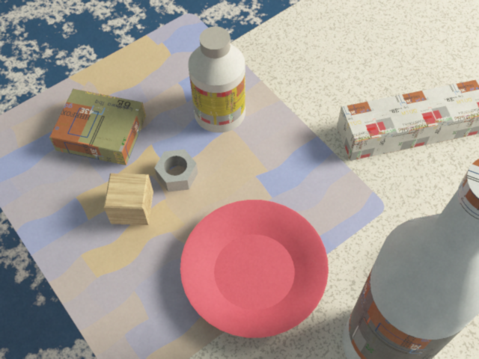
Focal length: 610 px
The distance separating the spot at (456, 339) and the plate at (254, 268) is roughly twenty centimetres.
The camera is separated from the nut at (174, 161) by sixty-six centimetres.
Looking through the camera, the plate at (254, 268) is about sixty centimetres away.
The bottle at (217, 81) and the spot at (435, 38) differ in depth, and the closer of them is the bottle at (217, 81).
From where the picture was taken, the spot at (340, 134) is about sixty-eight centimetres away.
Taking depth into account, the nut at (174, 161) and the block at (129, 199) are eight centimetres apart.
The z-distance from the camera to the block at (129, 199) is sixty centimetres.
